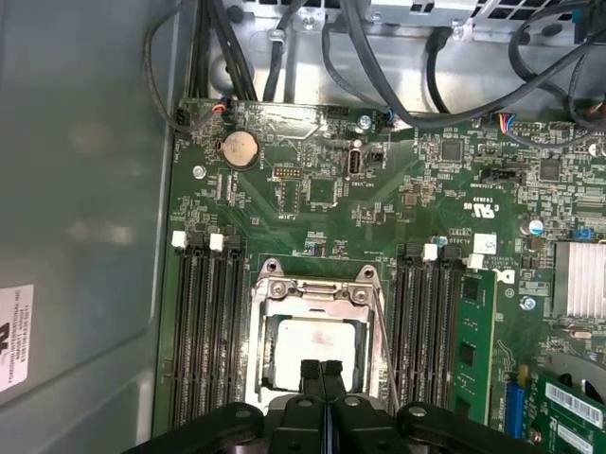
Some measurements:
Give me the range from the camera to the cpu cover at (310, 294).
The cpu cover at (310, 294) sits about 21.1 centimeters away.
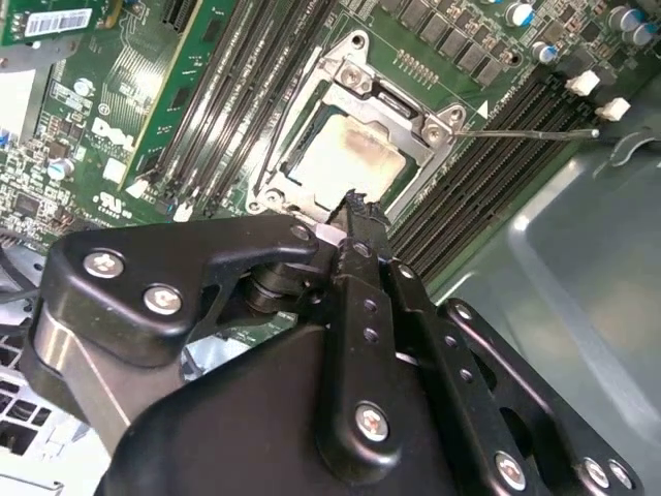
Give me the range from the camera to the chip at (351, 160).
The chip at (351, 160) sits about 19.5 centimeters away.
